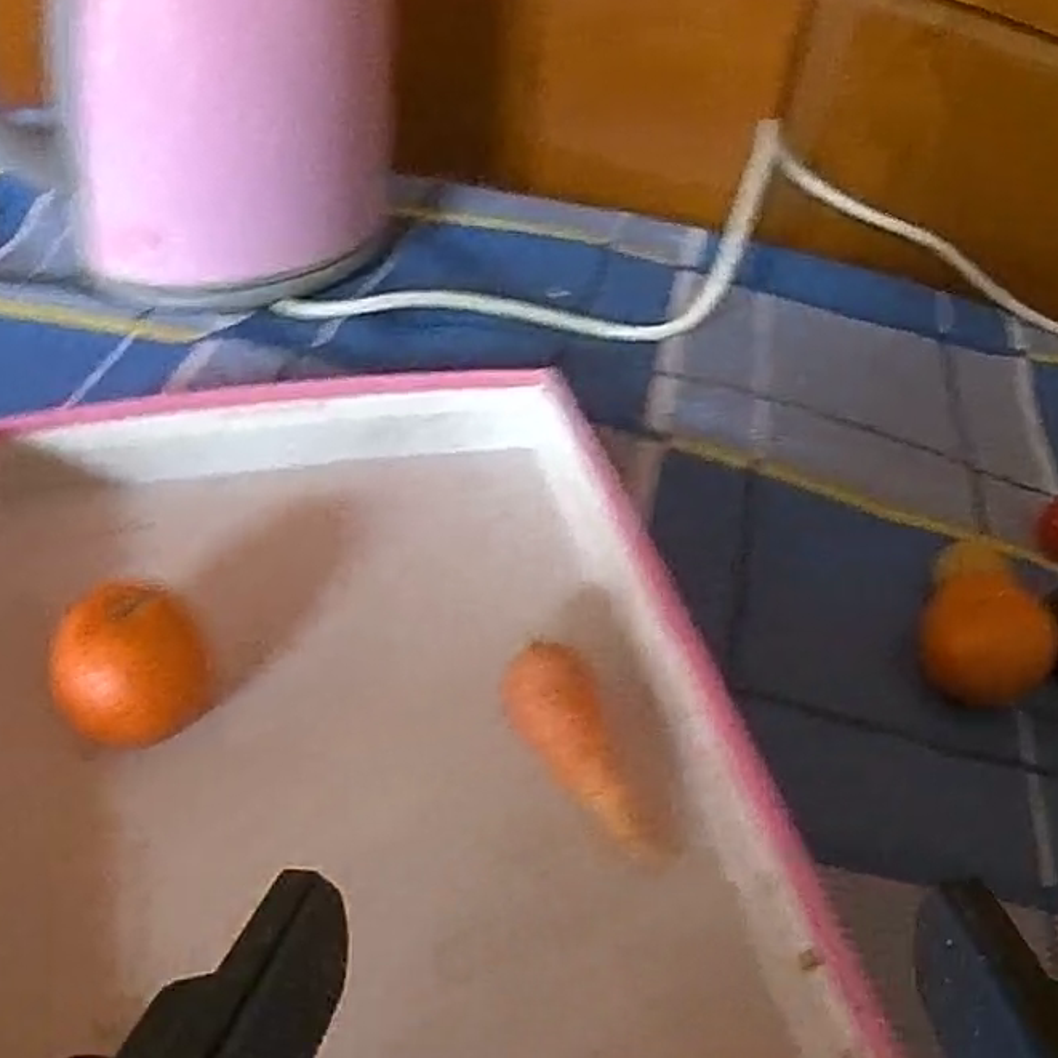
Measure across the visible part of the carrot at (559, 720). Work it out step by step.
Real size ≈ 4.6 cm
Opposite edges: (532, 642), (594, 818)
Size in the image = √((594 − 532)² + (818 − 642)²) = 187 px
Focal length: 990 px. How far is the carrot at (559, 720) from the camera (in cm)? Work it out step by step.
Depth = focal length × real size / size in the image = 990 × 4.6 / 187 = 24.4 cm
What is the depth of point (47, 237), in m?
0.404
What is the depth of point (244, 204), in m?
0.343
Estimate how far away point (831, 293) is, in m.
0.475
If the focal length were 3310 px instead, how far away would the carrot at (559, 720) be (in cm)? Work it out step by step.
Depth = focal length × real size / size in the image = 3310 × 4.6 / 187 = 81.4 cm
